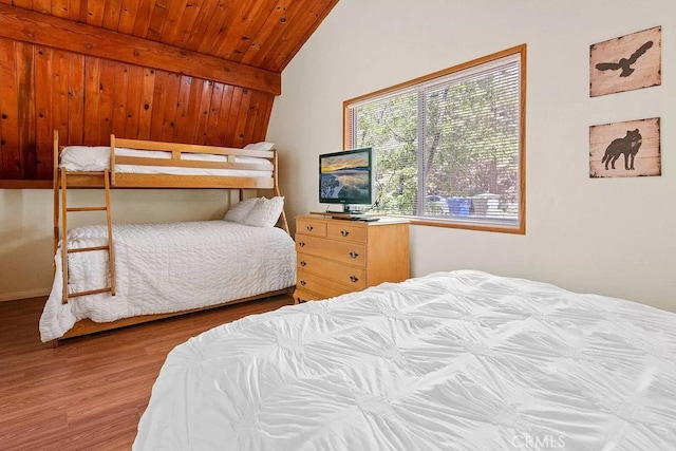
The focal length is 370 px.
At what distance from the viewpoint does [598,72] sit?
1848 millimetres

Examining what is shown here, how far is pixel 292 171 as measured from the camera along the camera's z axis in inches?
166

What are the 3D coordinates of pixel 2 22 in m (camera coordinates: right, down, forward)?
(-2.58, -1.56, 2.84)

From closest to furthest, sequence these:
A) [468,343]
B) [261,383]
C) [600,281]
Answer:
[261,383], [468,343], [600,281]

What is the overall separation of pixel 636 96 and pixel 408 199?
155 centimetres

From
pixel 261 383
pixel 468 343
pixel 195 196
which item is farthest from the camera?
pixel 195 196

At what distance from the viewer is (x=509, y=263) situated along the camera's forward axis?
2.25 metres

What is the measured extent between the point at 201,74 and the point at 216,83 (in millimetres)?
243

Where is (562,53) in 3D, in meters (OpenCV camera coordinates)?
(1.20, -0.92, 1.97)

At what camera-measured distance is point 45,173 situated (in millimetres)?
3664

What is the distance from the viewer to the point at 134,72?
11.4ft

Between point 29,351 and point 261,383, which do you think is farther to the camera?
point 29,351

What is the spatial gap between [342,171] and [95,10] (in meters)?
2.43

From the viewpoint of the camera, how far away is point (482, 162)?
2.44 metres

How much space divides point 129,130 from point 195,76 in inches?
35.0

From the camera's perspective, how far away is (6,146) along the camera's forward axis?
11.1 ft

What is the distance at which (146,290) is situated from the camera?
2.93m

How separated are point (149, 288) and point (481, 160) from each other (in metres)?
2.67

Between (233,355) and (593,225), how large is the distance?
1879mm

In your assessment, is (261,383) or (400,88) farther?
(400,88)

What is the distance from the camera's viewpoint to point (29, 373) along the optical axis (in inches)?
85.0

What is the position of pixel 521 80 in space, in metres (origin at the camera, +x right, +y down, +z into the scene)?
(1.08, -0.85, 2.17)

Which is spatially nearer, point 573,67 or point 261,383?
point 261,383
